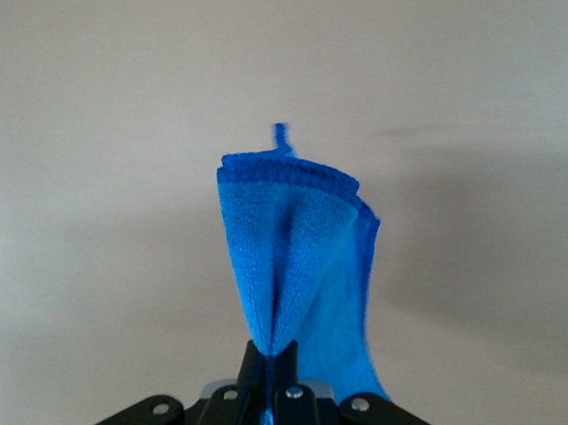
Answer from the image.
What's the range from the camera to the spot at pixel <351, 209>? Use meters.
0.144m

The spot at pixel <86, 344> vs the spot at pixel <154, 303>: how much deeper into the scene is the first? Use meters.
0.077m

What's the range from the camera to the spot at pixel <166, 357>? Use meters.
0.487m

